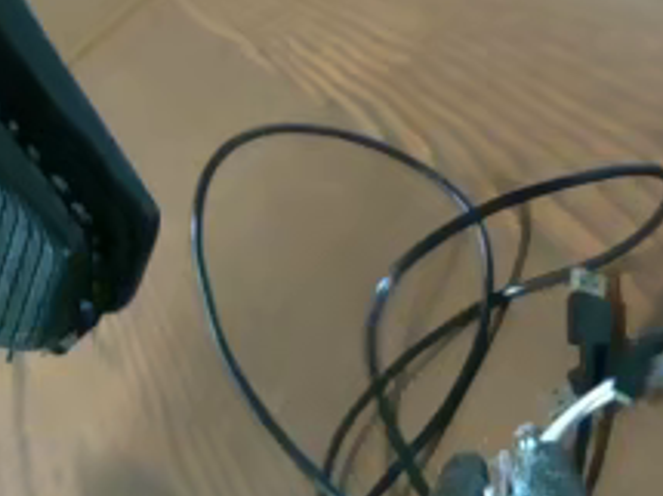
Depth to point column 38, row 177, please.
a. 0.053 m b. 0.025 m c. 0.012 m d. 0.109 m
d.
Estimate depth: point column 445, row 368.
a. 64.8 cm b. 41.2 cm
b.
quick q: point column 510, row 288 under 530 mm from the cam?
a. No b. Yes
b.
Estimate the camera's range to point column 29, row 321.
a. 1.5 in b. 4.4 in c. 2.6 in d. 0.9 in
b.
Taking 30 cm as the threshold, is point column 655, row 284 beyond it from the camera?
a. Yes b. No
a.
